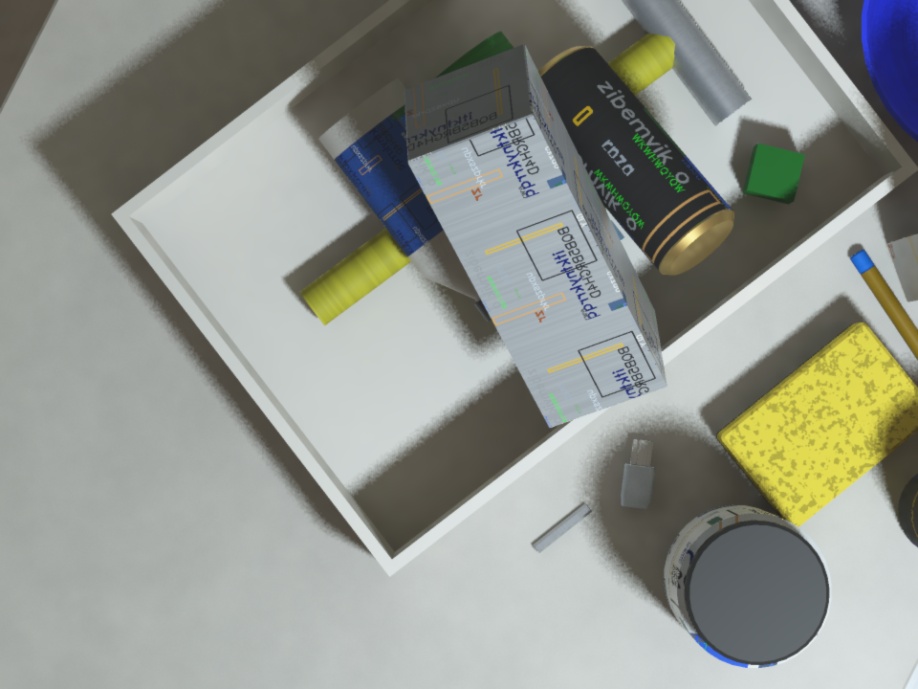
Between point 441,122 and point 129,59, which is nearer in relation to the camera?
point 441,122

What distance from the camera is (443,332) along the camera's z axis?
5.686 ft

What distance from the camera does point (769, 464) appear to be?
169.8 cm

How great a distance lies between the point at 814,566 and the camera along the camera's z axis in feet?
5.255

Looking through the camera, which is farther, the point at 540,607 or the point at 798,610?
the point at 540,607

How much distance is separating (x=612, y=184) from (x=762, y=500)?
235 millimetres

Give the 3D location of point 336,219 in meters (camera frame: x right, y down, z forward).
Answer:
(-0.073, -0.074, 1.734)

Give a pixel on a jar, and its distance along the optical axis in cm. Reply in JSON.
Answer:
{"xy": [748, 586], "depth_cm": 160.2}

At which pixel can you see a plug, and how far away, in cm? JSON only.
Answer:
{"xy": [638, 477], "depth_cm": 172.1}

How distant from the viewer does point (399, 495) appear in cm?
173.2

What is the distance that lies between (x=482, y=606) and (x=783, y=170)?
31.2 centimetres

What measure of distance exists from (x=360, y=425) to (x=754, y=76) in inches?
12.29

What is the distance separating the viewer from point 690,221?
160.0cm

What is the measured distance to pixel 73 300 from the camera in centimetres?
173.6

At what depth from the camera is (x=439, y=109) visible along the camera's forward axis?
1551 millimetres

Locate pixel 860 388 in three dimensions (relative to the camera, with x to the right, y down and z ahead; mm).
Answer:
(233, 26, 1699)

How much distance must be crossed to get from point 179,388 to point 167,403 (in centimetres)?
1.1

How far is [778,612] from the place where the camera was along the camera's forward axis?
1.601 meters
